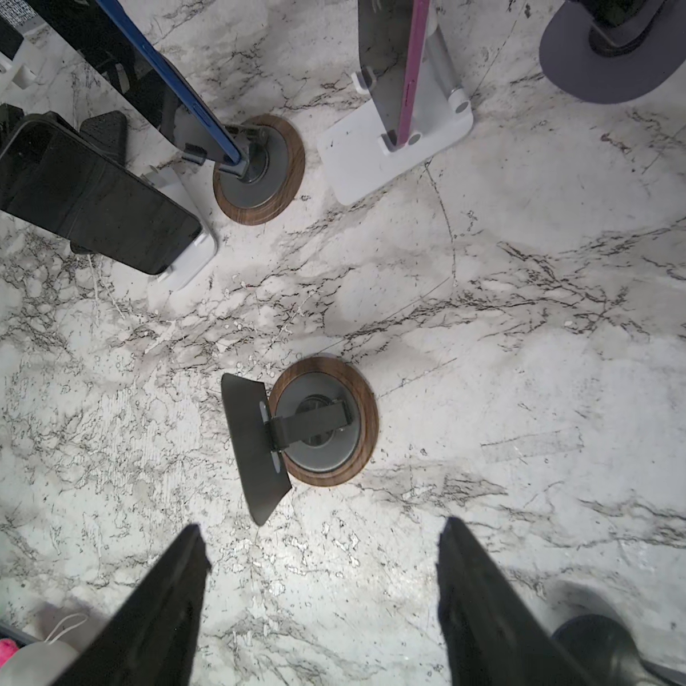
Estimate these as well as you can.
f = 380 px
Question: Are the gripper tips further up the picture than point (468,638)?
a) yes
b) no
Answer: a

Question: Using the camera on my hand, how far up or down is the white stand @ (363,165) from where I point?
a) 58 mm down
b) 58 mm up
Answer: b

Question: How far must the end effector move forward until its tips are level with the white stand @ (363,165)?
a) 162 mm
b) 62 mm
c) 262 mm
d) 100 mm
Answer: c

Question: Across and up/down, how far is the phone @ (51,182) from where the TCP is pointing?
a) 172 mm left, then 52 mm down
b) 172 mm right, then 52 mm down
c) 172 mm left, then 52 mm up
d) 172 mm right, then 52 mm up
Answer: c

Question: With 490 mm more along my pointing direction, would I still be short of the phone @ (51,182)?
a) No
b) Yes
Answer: a

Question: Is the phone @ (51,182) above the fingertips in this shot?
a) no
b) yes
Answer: b

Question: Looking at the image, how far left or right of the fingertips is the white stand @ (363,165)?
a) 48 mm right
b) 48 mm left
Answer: a

